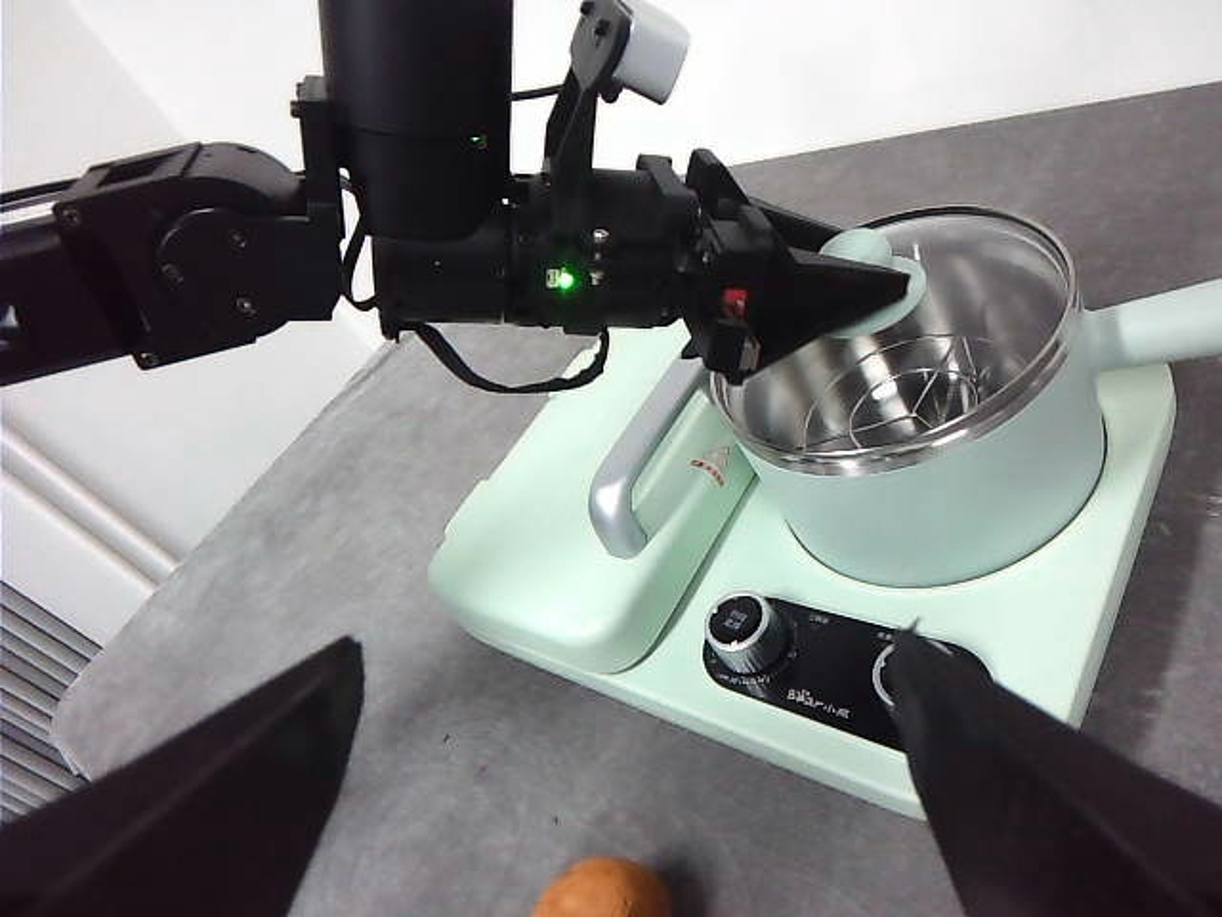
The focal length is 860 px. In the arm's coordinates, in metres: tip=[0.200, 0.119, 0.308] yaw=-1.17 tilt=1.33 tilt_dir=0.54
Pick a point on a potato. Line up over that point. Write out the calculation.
Potato: at (602, 891)
Spot straight below the gripper: below the picture
Offset right in the picture: about -0.142 m
Offset up in the picture: about 0.100 m
Picture right, in the arm's axes = (cos(yaw), sin(yaw)) = (cos(-1.17), sin(-1.17)) = (0.390, -0.921)
Picture up, in the arm's axes = (-sin(yaw), cos(yaw)) = (0.921, 0.390)
Move = offset right * picture right + offset up * picture up = -0.142 * (0.390, -0.921) + 0.100 * (0.921, 0.390) = (0.037, 0.170) m
Goal = tip + move = (0.200, 0.119) + (0.037, 0.170) = (0.237, 0.289) m
Distance to move = sqrt(0.037^2 + 0.170^2) = 0.174 m
Already lined up (within 0.02 m)? 0.174 >= 0.02, so no
